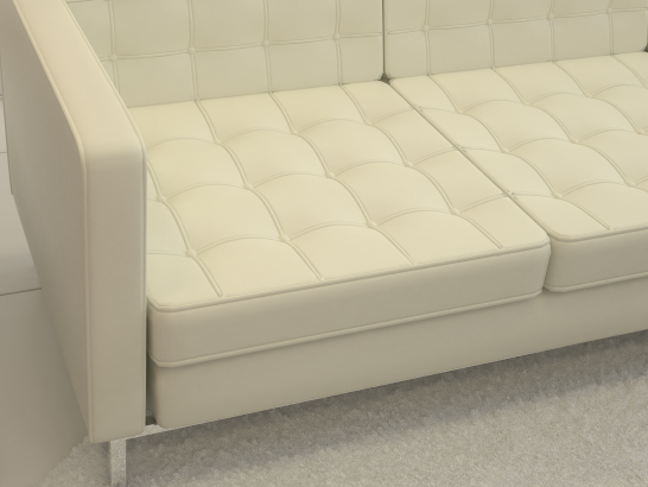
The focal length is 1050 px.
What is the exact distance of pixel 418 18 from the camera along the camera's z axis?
255cm

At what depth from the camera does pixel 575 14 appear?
107 inches

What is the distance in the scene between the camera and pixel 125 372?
1783 millimetres

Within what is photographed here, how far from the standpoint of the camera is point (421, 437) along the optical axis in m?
2.17

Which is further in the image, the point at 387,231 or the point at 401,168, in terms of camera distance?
the point at 401,168

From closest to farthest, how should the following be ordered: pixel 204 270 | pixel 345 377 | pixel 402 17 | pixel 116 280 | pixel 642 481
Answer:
1. pixel 116 280
2. pixel 204 270
3. pixel 345 377
4. pixel 642 481
5. pixel 402 17

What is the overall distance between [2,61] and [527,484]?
1.42 meters

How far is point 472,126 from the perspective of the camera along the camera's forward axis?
7.85 ft

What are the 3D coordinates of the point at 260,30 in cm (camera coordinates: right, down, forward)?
(-15, -49, 239)

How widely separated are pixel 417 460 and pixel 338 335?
1.17 feet

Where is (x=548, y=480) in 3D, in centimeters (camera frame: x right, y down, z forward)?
(43, 45, 211)

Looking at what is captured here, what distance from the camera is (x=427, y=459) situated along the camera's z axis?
6.97 feet

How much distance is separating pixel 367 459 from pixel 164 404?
18.2 inches

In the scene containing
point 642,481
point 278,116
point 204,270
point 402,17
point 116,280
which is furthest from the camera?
point 402,17

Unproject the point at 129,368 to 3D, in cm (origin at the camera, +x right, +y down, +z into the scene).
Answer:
(-33, 21, 178)

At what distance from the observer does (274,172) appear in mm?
2147

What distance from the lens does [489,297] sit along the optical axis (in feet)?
6.61

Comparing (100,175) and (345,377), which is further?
(345,377)

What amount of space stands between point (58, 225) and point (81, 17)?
0.60 metres

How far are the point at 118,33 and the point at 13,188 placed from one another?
47cm

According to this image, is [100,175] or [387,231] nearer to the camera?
[100,175]

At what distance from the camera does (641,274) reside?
7.07 feet

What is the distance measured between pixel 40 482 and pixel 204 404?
0.36 metres
